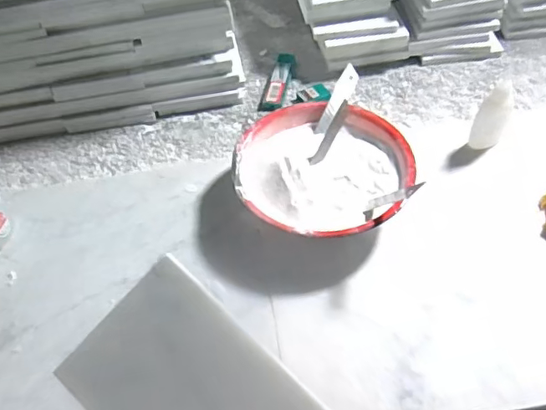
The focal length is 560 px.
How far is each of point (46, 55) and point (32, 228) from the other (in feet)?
0.604

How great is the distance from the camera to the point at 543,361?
0.440 metres

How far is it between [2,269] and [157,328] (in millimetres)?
252

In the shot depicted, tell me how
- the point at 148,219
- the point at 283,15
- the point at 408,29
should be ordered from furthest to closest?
the point at 283,15, the point at 408,29, the point at 148,219

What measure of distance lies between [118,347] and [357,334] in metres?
0.199

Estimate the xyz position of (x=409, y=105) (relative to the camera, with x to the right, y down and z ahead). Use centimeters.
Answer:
(16.0, -11.7, 65.0)

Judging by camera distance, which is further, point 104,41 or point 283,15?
point 283,15

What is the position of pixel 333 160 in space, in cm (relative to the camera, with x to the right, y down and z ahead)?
(5.7, -4.3, 53.2)

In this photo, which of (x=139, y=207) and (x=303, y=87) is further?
(x=303, y=87)

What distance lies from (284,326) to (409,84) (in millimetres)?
358

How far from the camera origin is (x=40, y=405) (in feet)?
1.476

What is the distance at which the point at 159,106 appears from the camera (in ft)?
2.149

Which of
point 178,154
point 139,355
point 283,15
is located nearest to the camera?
point 139,355

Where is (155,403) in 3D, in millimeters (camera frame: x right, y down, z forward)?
(-71, 119, 340)

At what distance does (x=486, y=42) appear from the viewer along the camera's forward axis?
684 mm

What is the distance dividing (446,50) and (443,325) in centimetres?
37.6

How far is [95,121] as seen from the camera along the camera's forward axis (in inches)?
25.58

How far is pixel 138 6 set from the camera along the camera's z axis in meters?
0.573

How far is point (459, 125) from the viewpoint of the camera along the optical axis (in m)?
0.614

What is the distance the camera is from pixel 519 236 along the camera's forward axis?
0.520m

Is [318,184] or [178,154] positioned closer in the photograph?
[318,184]

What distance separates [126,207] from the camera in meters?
0.566

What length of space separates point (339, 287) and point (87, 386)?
8.84 inches
